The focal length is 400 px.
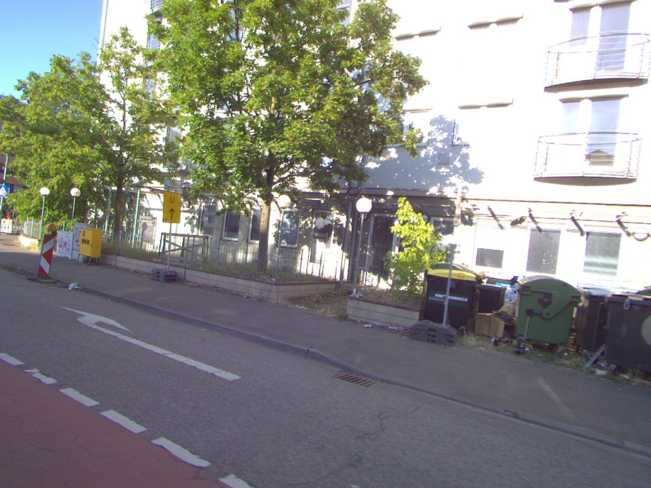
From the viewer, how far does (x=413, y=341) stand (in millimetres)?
7839

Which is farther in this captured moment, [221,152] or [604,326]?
[221,152]

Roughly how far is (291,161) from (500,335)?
19.9 ft

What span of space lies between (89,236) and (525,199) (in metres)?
14.7

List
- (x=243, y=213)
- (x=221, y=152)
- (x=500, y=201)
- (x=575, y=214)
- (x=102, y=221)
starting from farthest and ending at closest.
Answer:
(x=102, y=221), (x=243, y=213), (x=500, y=201), (x=575, y=214), (x=221, y=152)

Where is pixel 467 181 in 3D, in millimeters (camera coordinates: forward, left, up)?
(14109, -4873, 2070)

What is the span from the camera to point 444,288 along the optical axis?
8663mm

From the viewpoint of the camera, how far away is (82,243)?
550 inches

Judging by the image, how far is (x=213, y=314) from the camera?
8300 mm

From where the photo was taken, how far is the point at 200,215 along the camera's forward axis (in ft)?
64.7

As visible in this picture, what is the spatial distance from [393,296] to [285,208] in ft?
11.5

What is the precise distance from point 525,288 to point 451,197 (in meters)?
6.62

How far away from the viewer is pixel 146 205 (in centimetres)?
2143

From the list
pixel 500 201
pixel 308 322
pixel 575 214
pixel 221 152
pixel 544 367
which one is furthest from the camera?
pixel 500 201

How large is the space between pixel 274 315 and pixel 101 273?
274 inches

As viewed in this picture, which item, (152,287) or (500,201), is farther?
(500,201)

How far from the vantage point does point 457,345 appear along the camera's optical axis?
7.93 metres

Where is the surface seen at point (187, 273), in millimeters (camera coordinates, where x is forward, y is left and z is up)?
(12091, 4217, -854)

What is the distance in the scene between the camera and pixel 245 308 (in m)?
9.32

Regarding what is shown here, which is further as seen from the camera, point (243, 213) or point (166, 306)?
point (243, 213)

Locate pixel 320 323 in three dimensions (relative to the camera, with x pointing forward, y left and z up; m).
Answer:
(8.67, 0.12, -1.66)

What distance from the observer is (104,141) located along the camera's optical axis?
554 inches

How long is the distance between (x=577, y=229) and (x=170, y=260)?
45.0 feet
